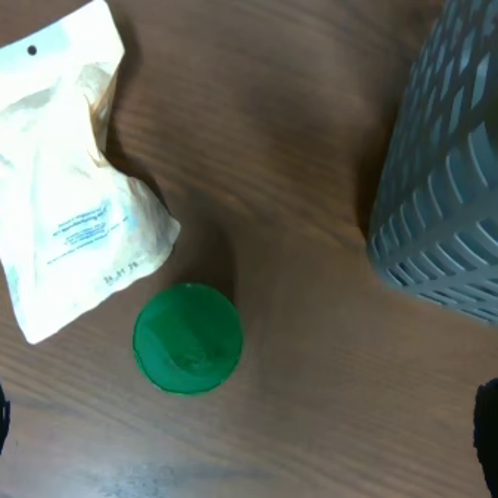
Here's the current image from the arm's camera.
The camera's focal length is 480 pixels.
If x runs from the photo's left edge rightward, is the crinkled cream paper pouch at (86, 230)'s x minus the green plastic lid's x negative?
yes
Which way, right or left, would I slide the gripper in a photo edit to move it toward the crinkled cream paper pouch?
left
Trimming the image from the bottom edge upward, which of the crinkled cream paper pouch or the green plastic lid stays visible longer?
the crinkled cream paper pouch
